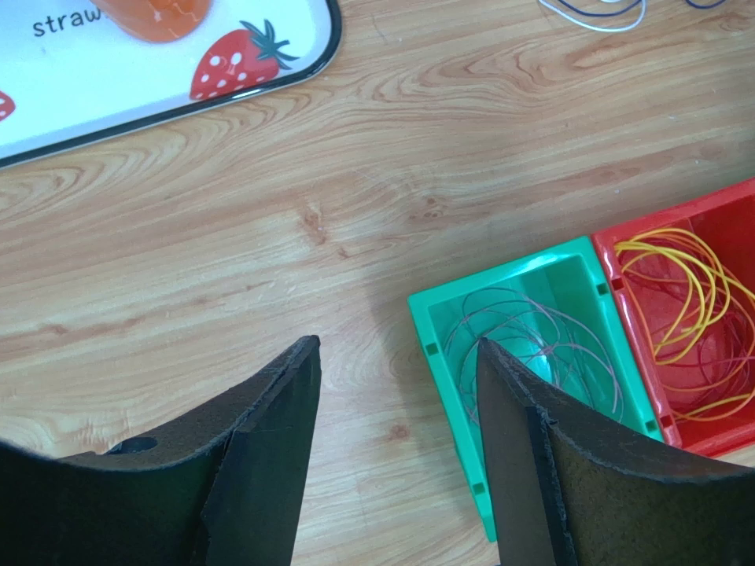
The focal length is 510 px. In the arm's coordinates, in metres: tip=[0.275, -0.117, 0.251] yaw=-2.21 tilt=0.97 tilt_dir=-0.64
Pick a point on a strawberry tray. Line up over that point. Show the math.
Strawberry tray: at (24, 81)
Going straight down, the gripper lands at: (398, 343)
Offset right in the picture ≈ -0.293 m
Offset up in the picture ≈ 0.198 m
Picture right, in the arm's axes = (cos(yaw), sin(yaw)) = (cos(-2.21), sin(-2.21)) = (-0.597, -0.803)
Picture up, in the arm's axes = (-sin(yaw), cos(yaw)) = (0.803, -0.597)
Move = offset right · picture right + offset up · picture up = -0.293 · (-0.597, -0.803) + 0.198 · (0.803, -0.597) = (0.334, 0.117) m
Goal = tip + move = (0.275, -0.117) + (0.334, 0.117) = (0.609, 0.000) m
Distance to move = √(0.334² + 0.117²) = 0.354 m
Lined up before moving (within 0.02 m)? 0.354 ≥ 0.02, so no
